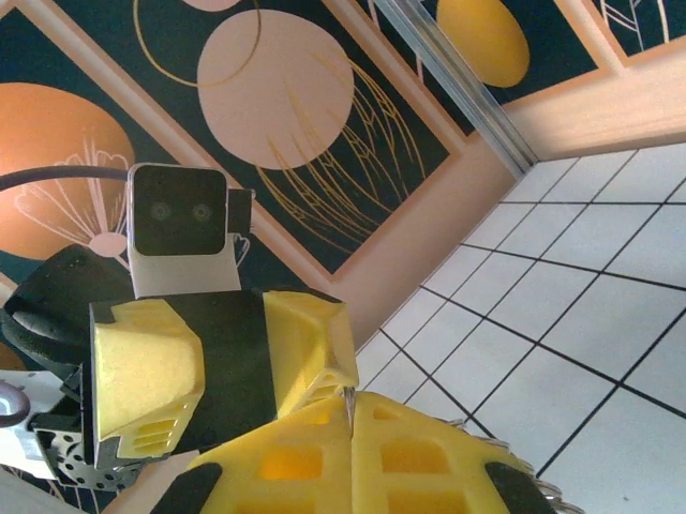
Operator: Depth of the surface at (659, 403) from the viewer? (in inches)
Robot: 11.9 in
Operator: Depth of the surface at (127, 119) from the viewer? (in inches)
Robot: 25.5 in
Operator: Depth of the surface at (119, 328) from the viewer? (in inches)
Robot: 4.8 in
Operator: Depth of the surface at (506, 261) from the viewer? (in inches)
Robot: 22.9 in
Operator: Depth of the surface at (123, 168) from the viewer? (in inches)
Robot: 25.8 in
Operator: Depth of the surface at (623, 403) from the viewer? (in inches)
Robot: 12.6 in
